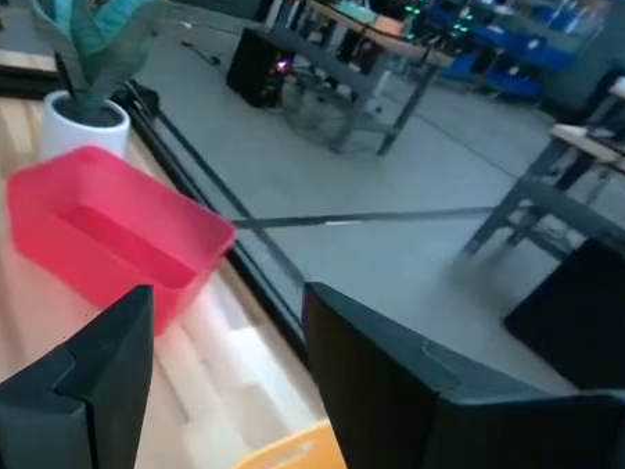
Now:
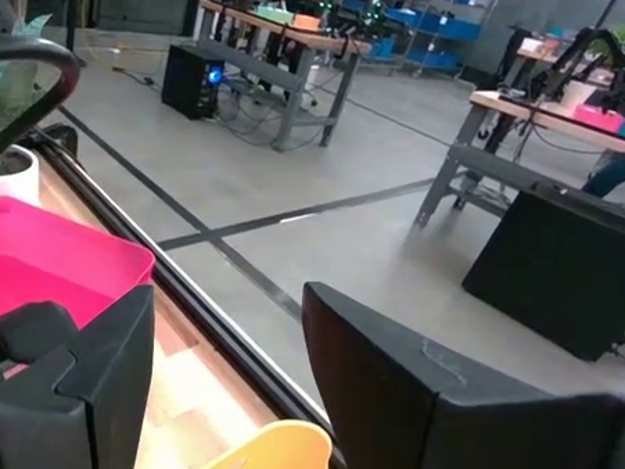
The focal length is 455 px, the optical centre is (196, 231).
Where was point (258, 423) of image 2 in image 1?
[312, 409]
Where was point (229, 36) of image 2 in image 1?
[303, 28]
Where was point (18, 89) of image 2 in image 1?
[131, 46]
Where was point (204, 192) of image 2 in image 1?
[254, 180]
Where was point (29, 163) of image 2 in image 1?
[121, 120]
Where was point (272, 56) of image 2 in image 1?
[345, 54]
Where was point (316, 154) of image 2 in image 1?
[373, 162]
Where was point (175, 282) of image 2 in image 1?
[246, 260]
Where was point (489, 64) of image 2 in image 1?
[574, 98]
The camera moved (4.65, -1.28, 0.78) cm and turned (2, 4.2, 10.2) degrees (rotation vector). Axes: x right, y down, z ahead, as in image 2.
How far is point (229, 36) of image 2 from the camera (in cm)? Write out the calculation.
Match in image 1: (303, 28)
Lens distortion: small
Without the rotation = (303, 28) rotated by (-2, -4.2, -10.2) degrees = (232, 37)
Disparity in x = 232 − 229 = 3 px, too small to triangulate
Estimated depth ≈ 376.8 cm
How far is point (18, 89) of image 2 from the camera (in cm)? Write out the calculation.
Match in image 1: (131, 46)
Lens distortion: small
Without the rotation = (131, 46) rotated by (-2, -4.2, -10.2) degrees = (67, 79)
Disparity in x = 67 − 18 = 49 px
Pixels from centre = 67 − 196 = -129 px
Depth = (focal length × move right − pixels from centre × move ahead) / disparity = (455 × 4.65 − (-129) × 0.78) / 49 = (2115.75 − (-100.62)) / 49 = 2216.37 / 49 = 45.2 cm
